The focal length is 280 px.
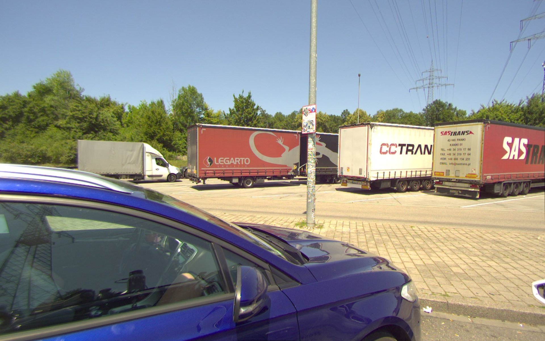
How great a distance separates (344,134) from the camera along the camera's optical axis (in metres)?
17.3

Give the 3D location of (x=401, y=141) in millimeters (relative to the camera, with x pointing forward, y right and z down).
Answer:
(17207, 7811, -1854)

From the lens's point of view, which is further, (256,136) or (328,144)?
(328,144)

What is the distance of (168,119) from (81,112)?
10501 mm

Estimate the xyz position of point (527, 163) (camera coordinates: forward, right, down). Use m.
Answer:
(17.33, 15.67, -0.53)

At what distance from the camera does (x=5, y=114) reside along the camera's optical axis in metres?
36.9

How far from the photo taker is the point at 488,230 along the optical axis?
6.23 metres

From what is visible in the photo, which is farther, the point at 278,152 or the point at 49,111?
the point at 49,111

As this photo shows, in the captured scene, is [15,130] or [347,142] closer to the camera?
[347,142]

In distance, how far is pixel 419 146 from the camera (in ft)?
59.4

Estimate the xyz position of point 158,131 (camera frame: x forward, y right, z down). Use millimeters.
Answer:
(36507, -15187, -5092)

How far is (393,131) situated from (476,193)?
597 cm

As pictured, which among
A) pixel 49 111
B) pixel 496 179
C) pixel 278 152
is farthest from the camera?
pixel 49 111

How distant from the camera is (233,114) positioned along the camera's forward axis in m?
43.5

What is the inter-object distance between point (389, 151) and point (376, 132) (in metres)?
1.59

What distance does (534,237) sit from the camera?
228 inches

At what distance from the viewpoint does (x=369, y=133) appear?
15817 mm

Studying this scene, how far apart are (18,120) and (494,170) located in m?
52.8

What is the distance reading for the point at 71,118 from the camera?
36.4 meters

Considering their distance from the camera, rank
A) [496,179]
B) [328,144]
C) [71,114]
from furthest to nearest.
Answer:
[71,114] → [328,144] → [496,179]

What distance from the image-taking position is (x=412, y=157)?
17.9 m

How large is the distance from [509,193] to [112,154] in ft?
87.7

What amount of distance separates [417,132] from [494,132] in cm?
399
